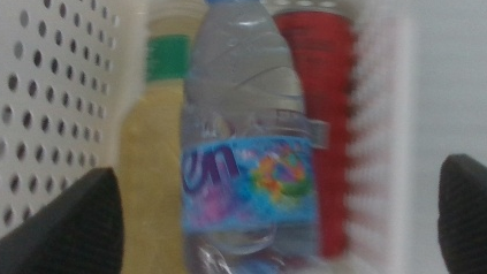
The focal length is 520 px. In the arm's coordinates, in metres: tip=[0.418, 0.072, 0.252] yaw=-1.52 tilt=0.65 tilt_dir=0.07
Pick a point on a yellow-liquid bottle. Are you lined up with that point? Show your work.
Yellow-liquid bottle: pixel (156, 146)
Spot straight below the gripper: (286, 211)
Gap right in the image ≈ -0.073 m
Gap up in the image ≈ 0.039 m
Image right, in the arm's axes = (cos(yaw), sin(yaw)) = (cos(-1.52), sin(-1.52)) = (0.051, -0.999)
Image up, in the arm's axes = (-sin(yaw), cos(yaw)) = (0.999, 0.051)
Move = gap right × image right + gap up × image up = -0.073 × (0.051, -0.999) + 0.039 × (0.999, 0.051) = (0.035, 0.075) m
New position = tip + move = (0.418, 0.072) + (0.035, 0.075) = (0.453, 0.147) m
Distance to move = √(0.035² + 0.075²) = 0.083 m
Lined up (within 0.02 m)? 0.083 ≥ 0.02, so no
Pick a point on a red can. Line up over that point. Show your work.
Red can: pixel (320, 90)
Spot straight below the gripper: (286, 211)
Gap right in the image ≈ 0.022 m
Gap up in the image ≈ 0.067 m
Image right, in the arm's axes = (cos(yaw), sin(yaw)) = (cos(-1.52), sin(-1.52)) = (0.051, -0.999)
Image up, in the arm's axes = (-sin(yaw), cos(yaw)) = (0.999, 0.051)
Move = gap right × image right + gap up × image up = 0.022 × (0.051, -0.999) + 0.067 × (0.999, 0.051) = (0.068, -0.019) m
New position = tip + move = (0.418, 0.072) + (0.068, -0.019) = (0.486, 0.053) m
Distance to move = √(0.068² + (-0.019)²) = 0.071 m
Already lined up (within 0.02 m)? 0.071 ≥ 0.02, so no
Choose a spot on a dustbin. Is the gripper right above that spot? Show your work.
Dustbin: pixel (37, 67)
Spot straight below the gripper: (286, 211)
Gap right in the image ≈ -0.118 m
Gap up in the image ≈ 0.071 m
Image right, in the arm's axes = (cos(yaw), sin(yaw)) = (cos(-1.52), sin(-1.52)) = (0.051, -0.999)
Image up, in the arm's axes = (-sin(yaw), cos(yaw)) = (0.999, 0.051)
Move = gap right × image right + gap up × image up = -0.118 × (0.051, -0.999) + 0.071 × (0.999, 0.051) = (0.065, 0.122) m
New position = tip + move = (0.418, 0.072) + (0.065, 0.122) = (0.483, 0.194) m
Distance to move = √(0.065² + 0.122²) = 0.138 m
Lined up (within 0.02 m)? 0.138 ≥ 0.02, so no
